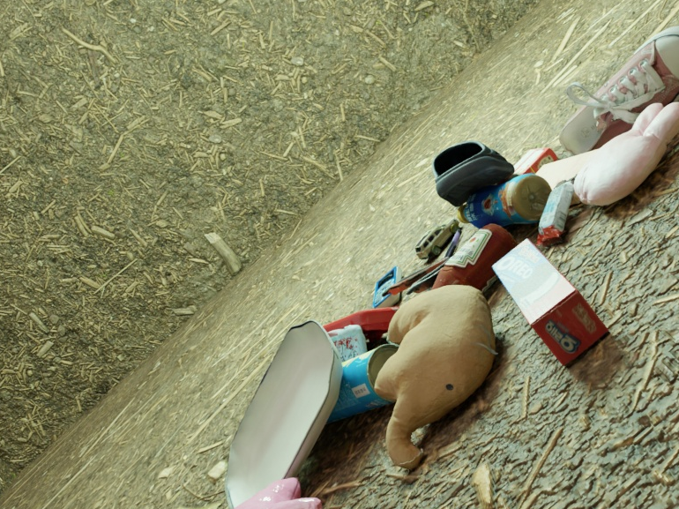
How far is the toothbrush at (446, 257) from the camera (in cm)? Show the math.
Edge pixels: (462, 228), (430, 288)
Actual span across the view ≈ 10.5 cm
Apparent span = √((462 − 430)² + (288 − 228)²) = 68 px
Focal length ≈ 810 px
Distance = focal length × actual span / apparent span = 810 × 10.5 / 68 = 125.1 cm
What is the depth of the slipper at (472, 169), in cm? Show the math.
Edge pixels: (436, 192), (503, 156)
Actual span across the view ≈ 11.2 cm
Apparent span = √((503 − 436)² + (192 − 156)²) = 76 px
Distance = focal length × actual span / apparent span = 810 × 11.2 / 76 = 119.4 cm
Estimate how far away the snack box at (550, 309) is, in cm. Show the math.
Edge pixels: (508, 251), (587, 349)
Actual span across the view ≈ 12.8 cm
Apparent span = √((587 − 508)² + (349 − 251)²) = 126 px
Distance = focal length × actual span / apparent span = 810 × 12.8 / 126 = 82.3 cm
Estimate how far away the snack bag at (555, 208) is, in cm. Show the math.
Edge pixels: (562, 182), (546, 245)
Actual span across the view ≈ 8.2 cm
Apparent span = √((562 − 546)² + (245 − 182)²) = 65 px
Distance = focal length × actual span / apparent span = 810 × 8.2 / 65 = 102.2 cm
